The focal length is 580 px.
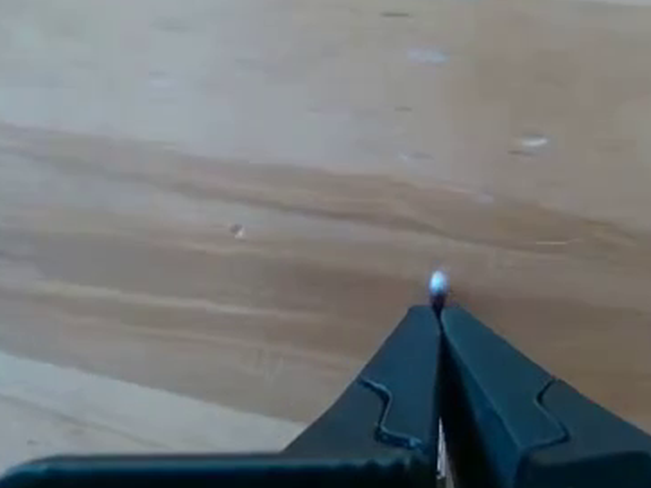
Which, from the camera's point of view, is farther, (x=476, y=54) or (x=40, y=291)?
(x=40, y=291)

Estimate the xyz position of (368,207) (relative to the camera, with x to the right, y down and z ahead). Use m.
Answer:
(0.008, -0.007, 0.103)

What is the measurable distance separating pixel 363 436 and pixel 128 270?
74 millimetres

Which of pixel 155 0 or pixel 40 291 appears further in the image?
pixel 40 291

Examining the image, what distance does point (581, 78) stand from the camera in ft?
0.290

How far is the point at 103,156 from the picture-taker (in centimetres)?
11.7

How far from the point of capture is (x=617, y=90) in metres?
0.087

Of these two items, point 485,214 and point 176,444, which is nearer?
point 485,214

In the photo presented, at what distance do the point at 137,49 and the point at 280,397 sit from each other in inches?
2.78

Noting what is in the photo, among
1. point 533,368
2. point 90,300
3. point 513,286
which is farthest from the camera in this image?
point 90,300

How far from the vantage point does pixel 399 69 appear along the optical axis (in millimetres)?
97

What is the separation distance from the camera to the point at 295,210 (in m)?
0.107

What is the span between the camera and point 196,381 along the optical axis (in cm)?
12.1

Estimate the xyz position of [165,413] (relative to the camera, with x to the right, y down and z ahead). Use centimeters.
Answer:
(-3.2, 3.5, 12.5)

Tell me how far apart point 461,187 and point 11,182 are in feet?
0.294

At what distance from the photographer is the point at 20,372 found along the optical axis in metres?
0.133

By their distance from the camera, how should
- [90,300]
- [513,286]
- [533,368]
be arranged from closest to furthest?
[533,368]
[513,286]
[90,300]

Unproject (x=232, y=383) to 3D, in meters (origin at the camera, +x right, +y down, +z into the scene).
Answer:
(-0.018, 0.027, 0.119)

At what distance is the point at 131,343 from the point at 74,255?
0.83 inches

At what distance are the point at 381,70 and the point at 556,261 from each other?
4.4 centimetres

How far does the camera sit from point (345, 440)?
6.1cm

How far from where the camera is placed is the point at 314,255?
0.108 metres
